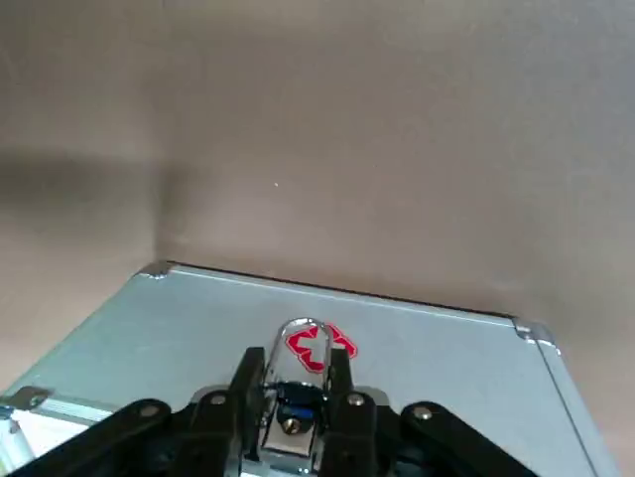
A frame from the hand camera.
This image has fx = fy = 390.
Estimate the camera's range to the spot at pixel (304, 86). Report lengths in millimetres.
190
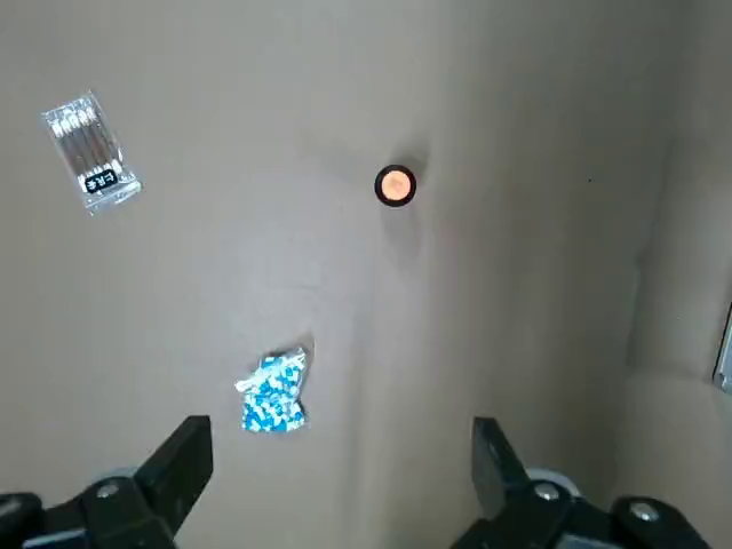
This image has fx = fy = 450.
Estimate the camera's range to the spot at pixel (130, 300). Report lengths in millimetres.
580
